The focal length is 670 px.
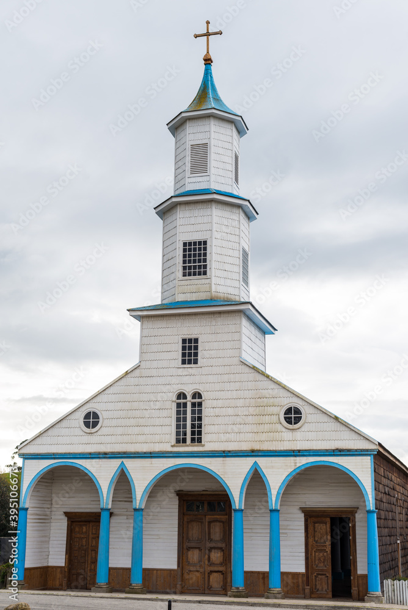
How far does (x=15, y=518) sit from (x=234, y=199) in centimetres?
1759

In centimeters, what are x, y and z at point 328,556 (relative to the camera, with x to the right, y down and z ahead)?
(413, 837, 2222)

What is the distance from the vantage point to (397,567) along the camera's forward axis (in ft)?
84.6

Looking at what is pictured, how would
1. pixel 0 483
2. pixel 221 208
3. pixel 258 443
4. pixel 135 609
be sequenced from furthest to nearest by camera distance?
pixel 0 483, pixel 221 208, pixel 258 443, pixel 135 609

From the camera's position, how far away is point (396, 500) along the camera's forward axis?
1051 inches

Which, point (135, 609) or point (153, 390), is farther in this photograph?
point (153, 390)

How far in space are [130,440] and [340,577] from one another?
1113 cm

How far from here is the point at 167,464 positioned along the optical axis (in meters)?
22.7

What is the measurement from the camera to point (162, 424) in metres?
23.1

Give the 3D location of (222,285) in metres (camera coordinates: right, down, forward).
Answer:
(0.68, -0.72, 25.09)

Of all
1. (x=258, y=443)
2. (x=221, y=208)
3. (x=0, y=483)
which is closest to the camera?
(x=258, y=443)

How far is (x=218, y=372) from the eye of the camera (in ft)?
76.1

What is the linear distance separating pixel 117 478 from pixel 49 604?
18.7 ft

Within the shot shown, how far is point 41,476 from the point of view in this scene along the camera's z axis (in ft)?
79.1

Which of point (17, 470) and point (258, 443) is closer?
point (258, 443)

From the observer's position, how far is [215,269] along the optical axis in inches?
990

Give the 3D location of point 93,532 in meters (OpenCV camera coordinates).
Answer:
(-4.06, 8.38, 24.64)

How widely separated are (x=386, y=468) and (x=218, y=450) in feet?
21.9

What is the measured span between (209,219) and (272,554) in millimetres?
12211

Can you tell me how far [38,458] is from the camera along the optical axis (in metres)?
23.8

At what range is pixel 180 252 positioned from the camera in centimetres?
2566

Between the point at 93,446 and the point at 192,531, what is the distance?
15.1 ft

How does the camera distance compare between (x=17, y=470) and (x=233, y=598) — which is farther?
(x=17, y=470)
